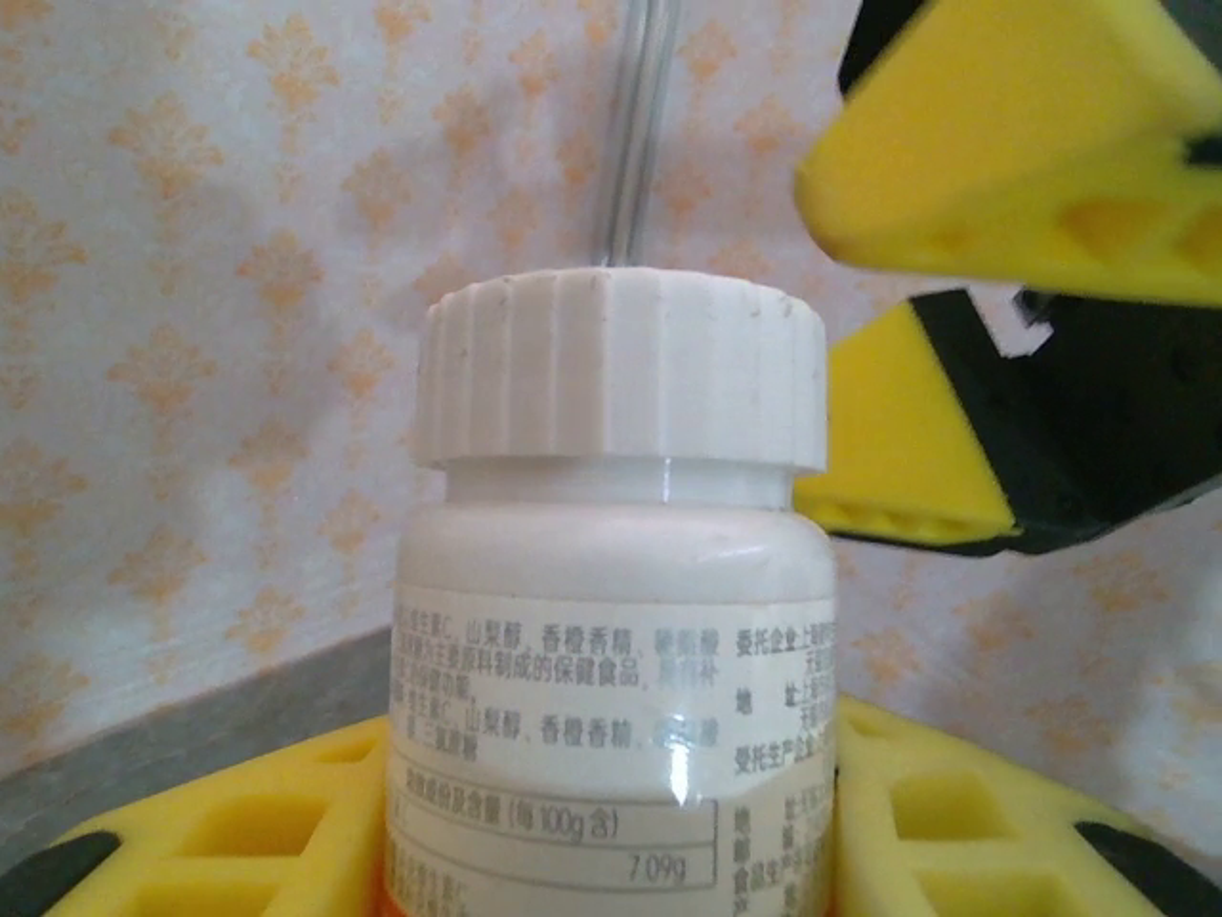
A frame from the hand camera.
- Please state where the pill bottle is relative to the camera as three numbers (x, y, z) in cm, using axes x right, y down, z forward.
= (0.1, 1.7, 5.6)
